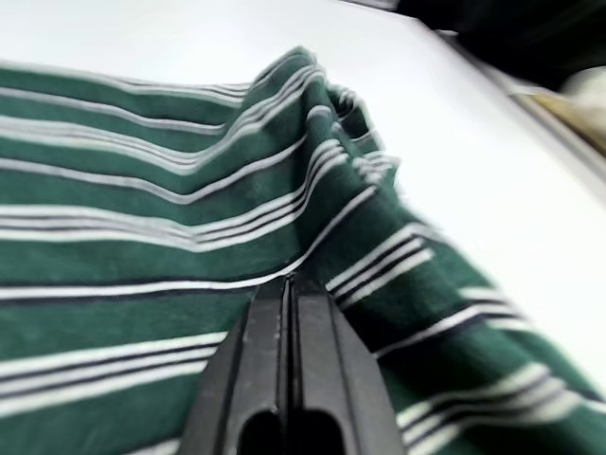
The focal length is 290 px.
**Depth of the spot at pixel column 104, row 331 from the viewer? Answer in a sentence.**
I'd estimate 6.7 centimeters.

**Depth of the spot at pixel column 311, row 75 from the viewer? Answer in a sentence.**
I'd estimate 11.2 centimeters.

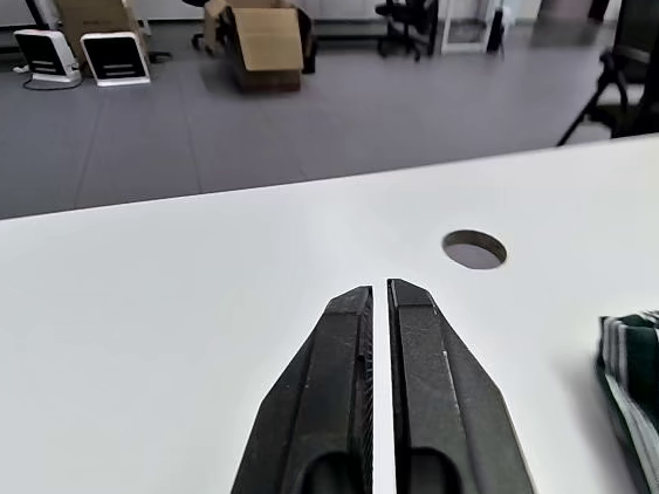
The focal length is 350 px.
**Depth of the spot at pixel column 355, row 306 from the viewer? Answer in a sentence.**
I'd estimate 7.8 centimeters.

**Depth of the spot at pixel column 144, row 276 from the viewer? Answer in a sentence.**
I'd estimate 28.4 centimeters.

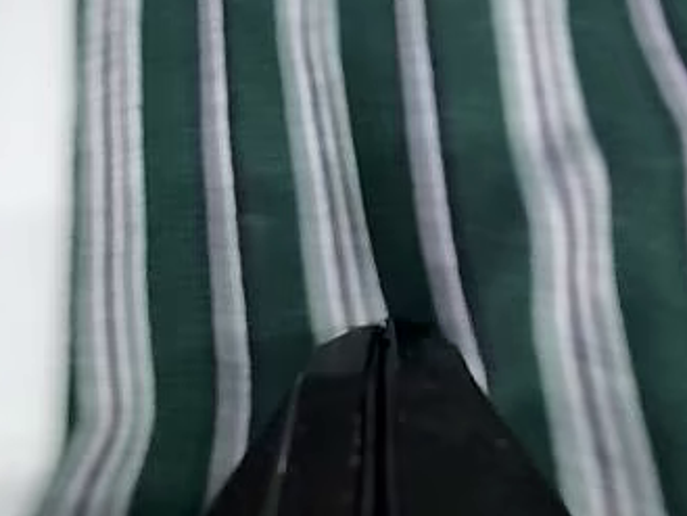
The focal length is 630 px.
**Depth of the spot at pixel column 218, row 446 from the viewer? Answer in a sentence.**
I'd estimate 10.8 centimeters.

**Depth of the spot at pixel column 19, row 118 from the viewer? Answer in a sentence.**
I'd estimate 13.8 centimeters.

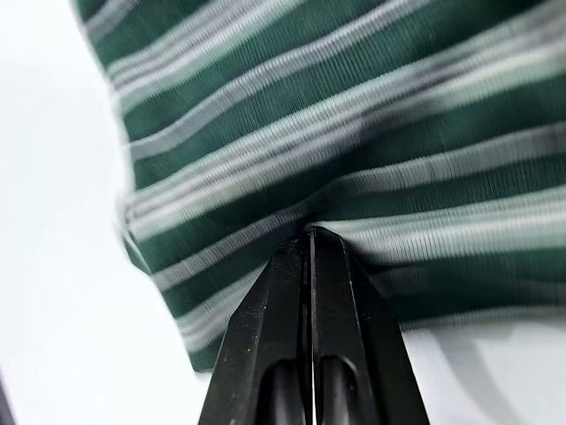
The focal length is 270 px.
**Depth of the spot at pixel column 282, row 35 from the viewer? Answer in a sentence.**
I'd estimate 7.9 centimeters.

**Depth of the spot at pixel column 511, row 54 from the viewer? Answer in a sentence.**
I'd estimate 6.4 centimeters.

